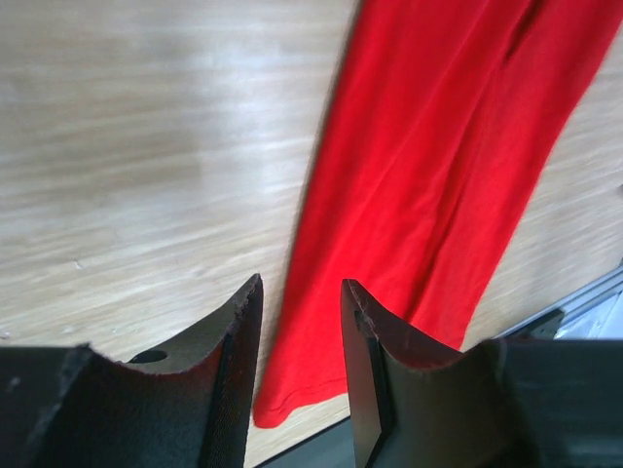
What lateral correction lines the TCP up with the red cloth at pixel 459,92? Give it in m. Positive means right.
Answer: 0.098
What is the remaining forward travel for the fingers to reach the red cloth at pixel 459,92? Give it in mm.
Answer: 142
